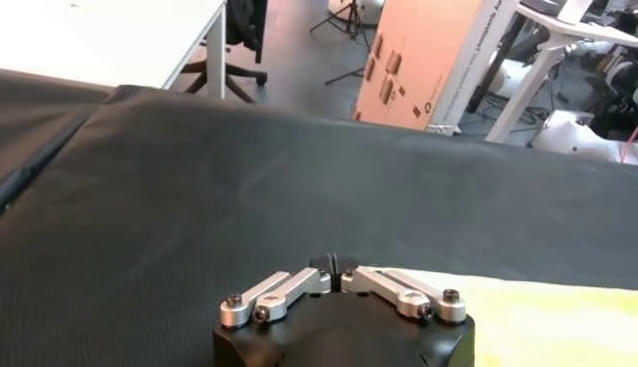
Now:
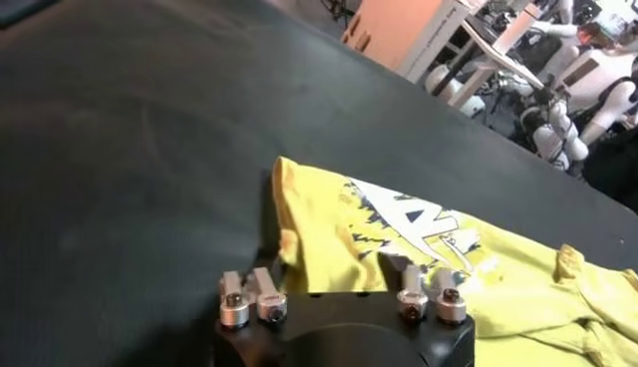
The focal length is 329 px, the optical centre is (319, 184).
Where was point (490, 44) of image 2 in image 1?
[555, 16]
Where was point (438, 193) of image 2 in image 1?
out of view
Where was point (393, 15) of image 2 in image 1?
[422, 26]
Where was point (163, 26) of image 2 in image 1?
[99, 280]
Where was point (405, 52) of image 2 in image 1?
[451, 65]
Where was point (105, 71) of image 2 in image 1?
out of view
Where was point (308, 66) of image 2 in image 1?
[356, 214]
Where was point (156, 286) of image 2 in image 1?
out of view
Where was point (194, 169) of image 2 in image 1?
out of view
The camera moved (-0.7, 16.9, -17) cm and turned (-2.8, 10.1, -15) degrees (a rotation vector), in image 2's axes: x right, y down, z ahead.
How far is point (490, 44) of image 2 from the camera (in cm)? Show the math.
In image 1: (555, 16)
Lens distortion: small
Corrected for the turn = (555, 16) rotated by (2.8, -10.1, 15) degrees = (513, 70)
Disparity in y = 70 − 44 = 26 px
Pixels from centre = 70 − 184 = -114 px
Depth = (focal length × move down − pixels from centre × move ahead) ÷ disparity = (329 × 16.9 − (-114) × (-17)) ÷ 26 = (5560.1 − 1938) ÷ 26 = 3622.1 ÷ 26 = 139.3 cm
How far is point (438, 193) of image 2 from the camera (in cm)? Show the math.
In image 1: out of view, so can't triangulate
Depth ≈ 40.1 cm
